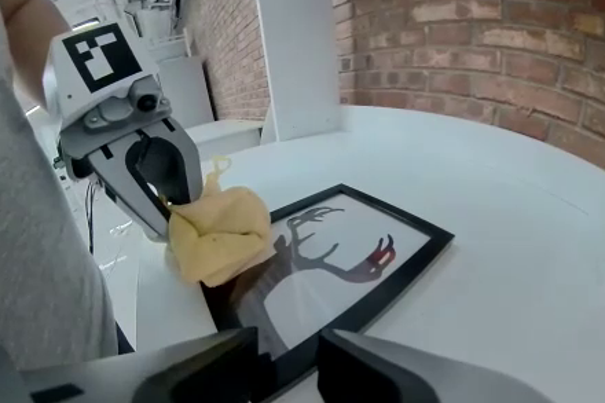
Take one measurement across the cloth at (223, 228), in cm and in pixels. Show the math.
Actual span ≈ 9.1 cm
Endpoints: (178, 272), (257, 195)
Span in pixels = √((257 − 178)² + (272 − 195)²) = 110 px
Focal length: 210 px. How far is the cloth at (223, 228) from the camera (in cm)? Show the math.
Distance = focal length × actual span ÷ span in pixels = 210 × 9.1 ÷ 110 = 17.4 cm
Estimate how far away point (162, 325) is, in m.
0.141
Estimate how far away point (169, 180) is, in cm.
19.5
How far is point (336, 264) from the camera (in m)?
0.168
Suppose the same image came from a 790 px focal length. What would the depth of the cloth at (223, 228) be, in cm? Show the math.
Distance = focal length × actual span ÷ span in pixels = 790 × 9.1 ÷ 110 = 65.4 cm
